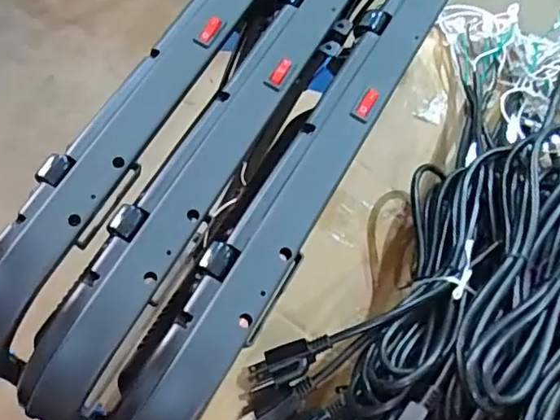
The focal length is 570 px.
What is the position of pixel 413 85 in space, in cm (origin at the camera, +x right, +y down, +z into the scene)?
(13.0, -12.7, 60.1)

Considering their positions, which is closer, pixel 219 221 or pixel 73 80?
pixel 219 221

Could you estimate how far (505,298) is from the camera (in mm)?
433

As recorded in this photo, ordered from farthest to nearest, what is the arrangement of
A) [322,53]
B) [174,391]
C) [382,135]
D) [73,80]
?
[73,80], [322,53], [382,135], [174,391]

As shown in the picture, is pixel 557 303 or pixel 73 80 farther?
pixel 73 80

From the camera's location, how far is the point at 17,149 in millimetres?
1534

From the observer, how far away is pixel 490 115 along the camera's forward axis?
0.602 m

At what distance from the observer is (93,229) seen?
0.373 metres

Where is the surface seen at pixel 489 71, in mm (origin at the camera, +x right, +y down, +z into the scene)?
(205, -139, 606)

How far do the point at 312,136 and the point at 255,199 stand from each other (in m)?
0.063

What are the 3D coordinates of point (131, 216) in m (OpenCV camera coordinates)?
(-0.098, 0.004, 0.366)

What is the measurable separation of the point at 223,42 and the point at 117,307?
8.63 inches

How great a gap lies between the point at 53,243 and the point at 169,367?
109mm

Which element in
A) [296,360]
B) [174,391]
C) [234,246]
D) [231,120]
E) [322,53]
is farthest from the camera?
[322,53]

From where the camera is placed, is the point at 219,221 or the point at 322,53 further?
the point at 322,53

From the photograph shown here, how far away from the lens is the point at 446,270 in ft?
1.546

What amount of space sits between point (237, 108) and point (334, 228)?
171 millimetres

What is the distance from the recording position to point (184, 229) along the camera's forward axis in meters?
0.369

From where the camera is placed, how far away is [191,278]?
363mm

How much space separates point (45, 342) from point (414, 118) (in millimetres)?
405

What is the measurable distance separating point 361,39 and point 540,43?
0.883 feet

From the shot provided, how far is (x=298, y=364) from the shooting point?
446mm

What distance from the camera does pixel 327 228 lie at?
1.749 ft
